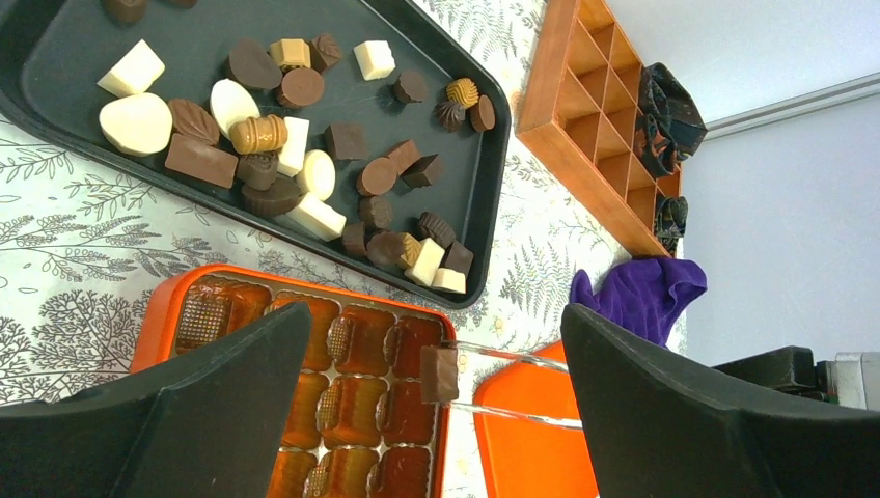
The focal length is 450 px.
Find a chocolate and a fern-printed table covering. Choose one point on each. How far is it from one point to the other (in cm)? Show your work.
Chocolate: at (196, 160), depth ≈ 25.2 cm
Fern-printed table covering: at (99, 233), depth ≈ 23.2 cm
Gap in the image plane ≈ 5.9 cm
Depth gap = 25.2 - 23.2 = 2.0 cm
Distance = sqrt(gap in the image plane^2 + depth gap^2) = sqrt(5.9^2 + 2.0^2) = 6.2 cm
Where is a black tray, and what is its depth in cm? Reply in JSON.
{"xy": [62, 40], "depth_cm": 23.0}
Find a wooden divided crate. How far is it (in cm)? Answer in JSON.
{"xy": [587, 109], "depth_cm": 55.0}
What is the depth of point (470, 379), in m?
0.406
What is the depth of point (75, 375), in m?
0.218
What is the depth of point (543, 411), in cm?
46.2
